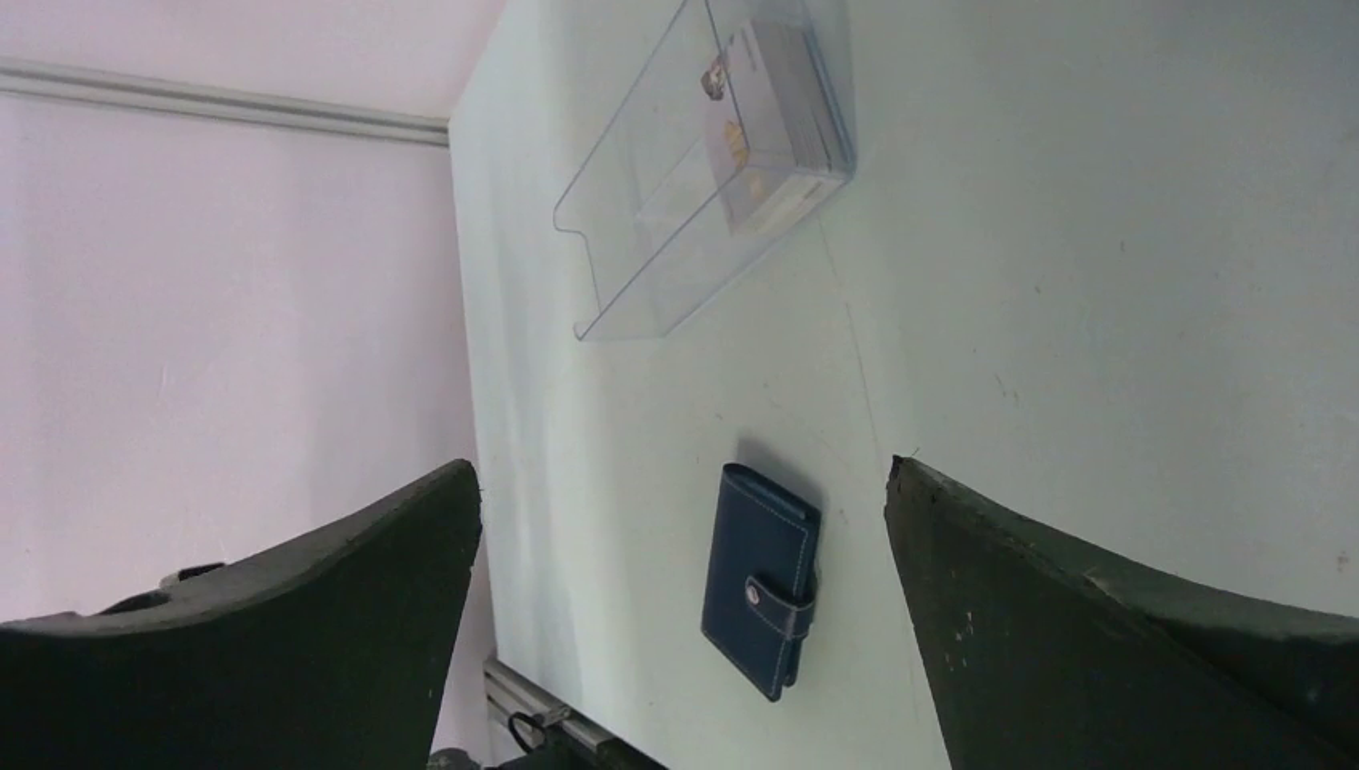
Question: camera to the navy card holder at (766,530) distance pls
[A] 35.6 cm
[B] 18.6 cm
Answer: [A] 35.6 cm

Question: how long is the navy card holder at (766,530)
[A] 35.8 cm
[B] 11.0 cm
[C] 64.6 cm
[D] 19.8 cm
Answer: [B] 11.0 cm

